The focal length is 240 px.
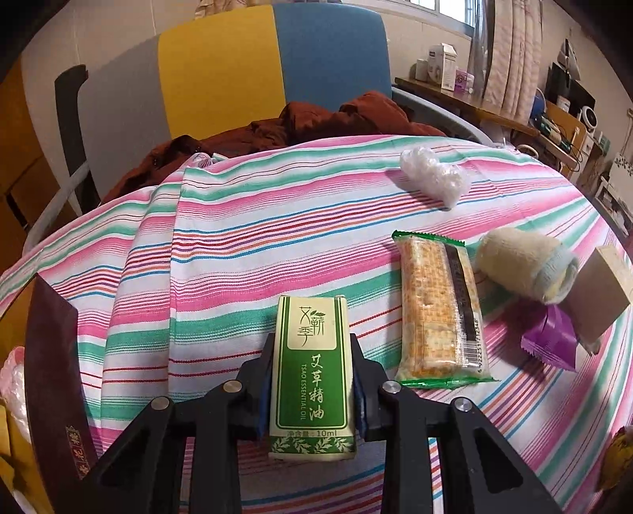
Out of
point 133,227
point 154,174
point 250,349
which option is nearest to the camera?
point 250,349

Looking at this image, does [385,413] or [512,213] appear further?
[512,213]

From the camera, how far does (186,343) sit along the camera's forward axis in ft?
0.383

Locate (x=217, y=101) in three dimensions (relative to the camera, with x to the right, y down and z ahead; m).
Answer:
(-0.281, -0.527, 0.552)

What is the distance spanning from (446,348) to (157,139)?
875 millimetres

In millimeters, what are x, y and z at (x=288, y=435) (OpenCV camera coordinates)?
(-8, 54, 71)

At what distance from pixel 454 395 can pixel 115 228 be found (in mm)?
326

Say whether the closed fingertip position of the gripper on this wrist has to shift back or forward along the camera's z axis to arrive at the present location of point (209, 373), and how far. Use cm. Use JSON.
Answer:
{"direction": "back", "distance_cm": 2.1}

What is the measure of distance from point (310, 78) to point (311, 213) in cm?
67.2

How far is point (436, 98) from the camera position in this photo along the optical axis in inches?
24.61

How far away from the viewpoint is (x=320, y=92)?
0.599 m

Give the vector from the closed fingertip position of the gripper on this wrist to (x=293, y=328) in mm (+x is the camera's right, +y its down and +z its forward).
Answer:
(-7, -13, -32)

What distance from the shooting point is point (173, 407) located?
6.2 centimetres

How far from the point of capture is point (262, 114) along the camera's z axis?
0.615 m

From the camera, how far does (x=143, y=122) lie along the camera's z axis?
20.47 inches

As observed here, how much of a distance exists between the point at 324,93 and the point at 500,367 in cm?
80.4

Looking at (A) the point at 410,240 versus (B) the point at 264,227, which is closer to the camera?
(A) the point at 410,240

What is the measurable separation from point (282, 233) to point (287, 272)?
0.036 m

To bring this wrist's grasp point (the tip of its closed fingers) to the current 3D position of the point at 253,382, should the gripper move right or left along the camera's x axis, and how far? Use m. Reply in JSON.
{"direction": "left", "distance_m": 0.021}

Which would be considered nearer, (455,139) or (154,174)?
(455,139)

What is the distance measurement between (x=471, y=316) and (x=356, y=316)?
0.066 meters

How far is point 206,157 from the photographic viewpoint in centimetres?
26.7

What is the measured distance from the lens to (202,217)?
0.601ft

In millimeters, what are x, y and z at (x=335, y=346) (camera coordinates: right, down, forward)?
(10, 28, 94)

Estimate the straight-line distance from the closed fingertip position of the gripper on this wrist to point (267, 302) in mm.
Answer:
33

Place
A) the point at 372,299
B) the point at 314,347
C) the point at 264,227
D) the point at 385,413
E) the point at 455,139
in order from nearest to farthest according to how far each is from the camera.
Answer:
the point at 385,413, the point at 314,347, the point at 372,299, the point at 264,227, the point at 455,139

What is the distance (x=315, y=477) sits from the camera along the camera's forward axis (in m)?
0.082
